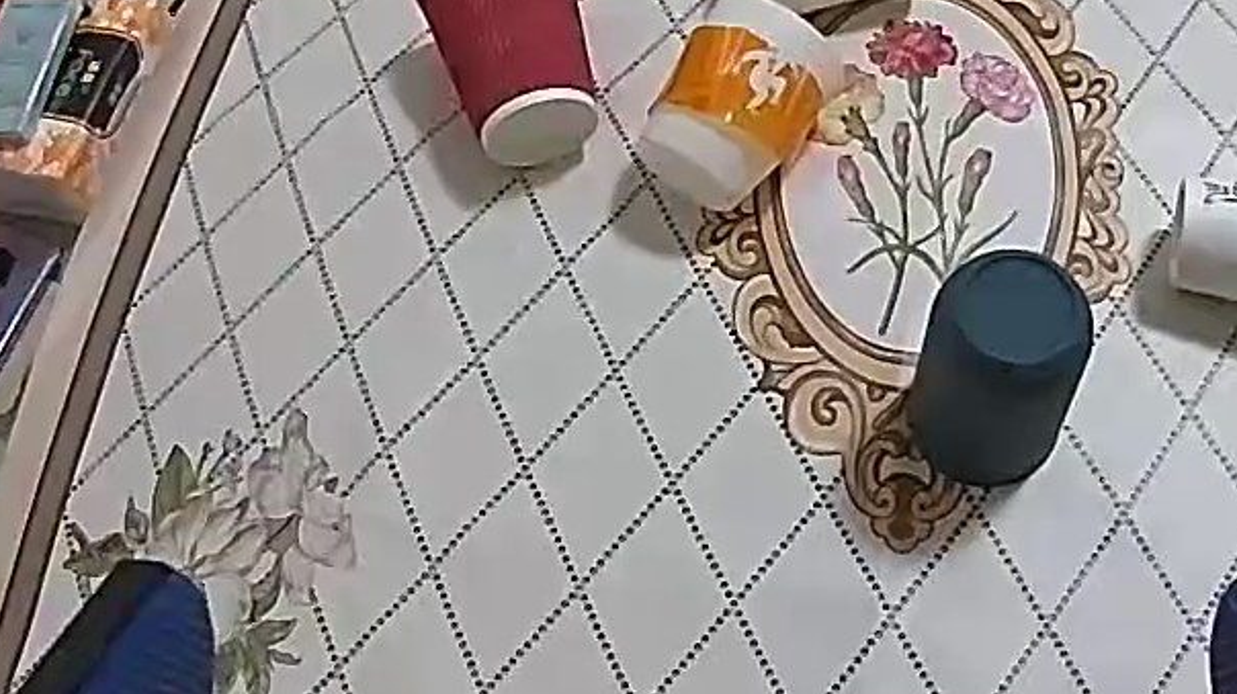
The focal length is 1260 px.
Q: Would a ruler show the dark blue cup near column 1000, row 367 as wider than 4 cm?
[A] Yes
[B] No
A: A
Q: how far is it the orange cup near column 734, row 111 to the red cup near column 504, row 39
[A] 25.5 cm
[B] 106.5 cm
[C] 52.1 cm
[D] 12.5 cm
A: D
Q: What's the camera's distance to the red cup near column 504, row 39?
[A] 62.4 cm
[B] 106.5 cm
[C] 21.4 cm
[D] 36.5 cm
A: A
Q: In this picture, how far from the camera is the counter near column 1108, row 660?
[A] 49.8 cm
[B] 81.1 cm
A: A
